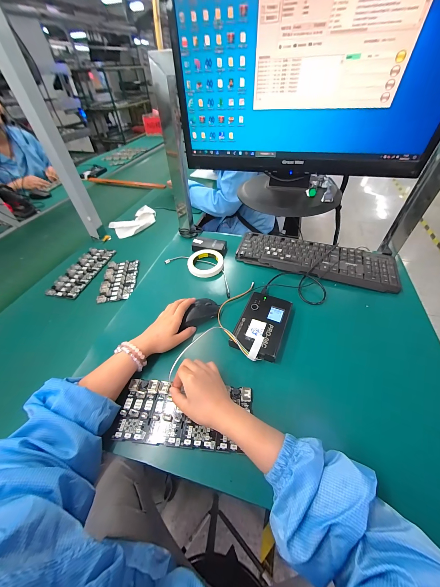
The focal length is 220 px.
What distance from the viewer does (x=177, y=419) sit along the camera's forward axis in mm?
362

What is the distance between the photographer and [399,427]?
346 millimetres

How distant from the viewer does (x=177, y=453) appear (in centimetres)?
33.4

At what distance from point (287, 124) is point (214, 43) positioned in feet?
0.611

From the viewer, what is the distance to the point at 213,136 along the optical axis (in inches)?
19.13

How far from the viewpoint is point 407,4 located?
1.011 ft

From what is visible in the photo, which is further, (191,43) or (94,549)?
(191,43)

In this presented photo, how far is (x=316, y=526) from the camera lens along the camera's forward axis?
0.228 meters

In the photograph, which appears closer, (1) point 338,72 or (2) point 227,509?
(1) point 338,72

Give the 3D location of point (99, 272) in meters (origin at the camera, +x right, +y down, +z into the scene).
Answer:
(-0.378, -0.064, 0.674)

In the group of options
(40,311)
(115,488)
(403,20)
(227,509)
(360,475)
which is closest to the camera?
(360,475)

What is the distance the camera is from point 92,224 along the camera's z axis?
0.766 meters

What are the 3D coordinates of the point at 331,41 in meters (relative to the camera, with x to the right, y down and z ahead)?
(0.180, -0.409, 0.349)

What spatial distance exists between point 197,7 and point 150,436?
71.3 centimetres

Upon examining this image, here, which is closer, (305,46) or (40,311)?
(305,46)

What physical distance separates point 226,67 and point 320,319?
53.8 centimetres

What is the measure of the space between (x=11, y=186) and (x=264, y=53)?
1.201 metres

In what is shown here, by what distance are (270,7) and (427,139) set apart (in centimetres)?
35.2

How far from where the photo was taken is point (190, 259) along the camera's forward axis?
0.639m

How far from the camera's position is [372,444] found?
33.7 cm

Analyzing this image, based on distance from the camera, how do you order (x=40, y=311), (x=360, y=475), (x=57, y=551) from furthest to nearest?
(x=40, y=311) → (x=360, y=475) → (x=57, y=551)

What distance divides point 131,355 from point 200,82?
0.548 metres

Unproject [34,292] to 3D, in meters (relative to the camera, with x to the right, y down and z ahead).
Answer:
(-0.523, -0.002, 0.607)
